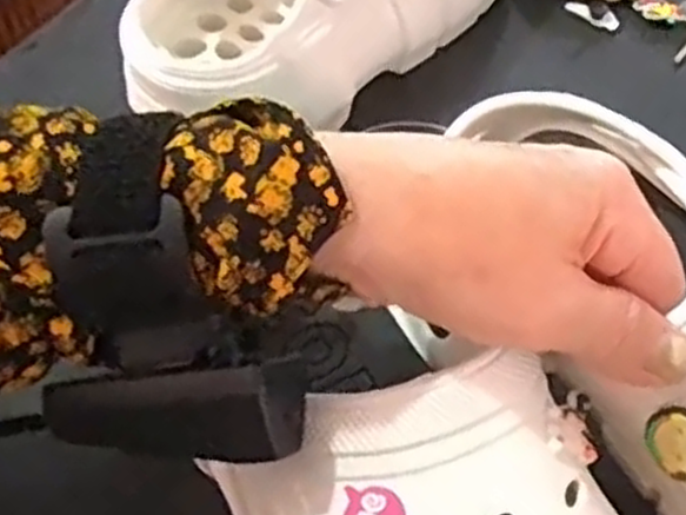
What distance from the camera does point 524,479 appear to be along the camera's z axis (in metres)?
0.268

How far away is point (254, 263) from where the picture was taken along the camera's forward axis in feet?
0.789

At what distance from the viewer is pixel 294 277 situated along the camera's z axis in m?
0.242

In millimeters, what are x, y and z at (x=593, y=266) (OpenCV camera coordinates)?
(72, 3, 258)

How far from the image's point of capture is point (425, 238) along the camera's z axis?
235mm

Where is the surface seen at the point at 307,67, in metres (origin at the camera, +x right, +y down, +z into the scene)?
(-0.013, -0.087, 0.436)

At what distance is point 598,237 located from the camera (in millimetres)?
252

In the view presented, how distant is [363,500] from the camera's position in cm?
27.5

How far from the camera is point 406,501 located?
0.272m

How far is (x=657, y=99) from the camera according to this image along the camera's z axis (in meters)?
0.501

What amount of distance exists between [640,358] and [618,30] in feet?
1.051

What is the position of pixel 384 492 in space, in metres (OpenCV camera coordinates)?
(0.014, 0.068, 0.274)

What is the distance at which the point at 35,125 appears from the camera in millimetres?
257

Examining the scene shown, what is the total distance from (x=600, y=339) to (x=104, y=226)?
135 millimetres
